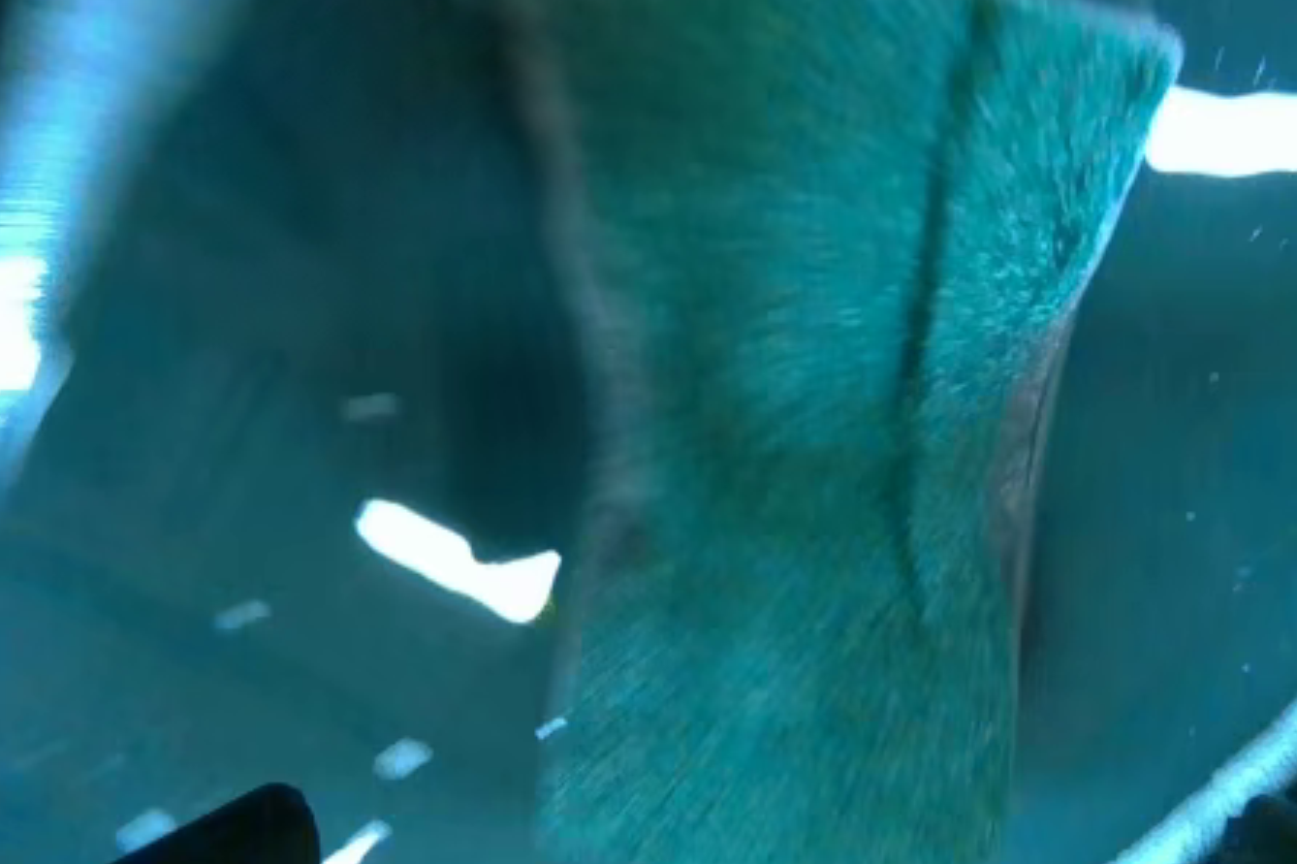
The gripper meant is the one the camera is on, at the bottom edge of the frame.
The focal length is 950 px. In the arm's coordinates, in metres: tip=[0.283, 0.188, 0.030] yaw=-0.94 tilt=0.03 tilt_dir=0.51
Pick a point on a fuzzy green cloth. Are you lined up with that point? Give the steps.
Fuzzy green cloth: pixel (827, 414)
Going straight down, the gripper lands at: (763, 662)
Offset right in the picture ≈ 0.007 m
Offset up in the picture ≈ 0.035 m
Picture right, in the arm's axes = (cos(yaw), sin(yaw)) = (cos(-0.94), sin(-0.94)) = (0.590, -0.808)
Picture up, in the arm's axes = (-sin(yaw), cos(yaw)) = (0.808, 0.590)
Move = offset right * picture right + offset up * picture up = 0.007 * (0.590, -0.808) + 0.035 * (0.808, 0.590) = (0.032, 0.015) m
New position = tip + move = (0.283, 0.188) + (0.032, 0.015) = (0.315, 0.203) m
Distance to move = sqrt(0.032^2 + 0.015^2) = 0.035 m
Lined up (within 0.02 m)? 0.035 >= 0.02, so no
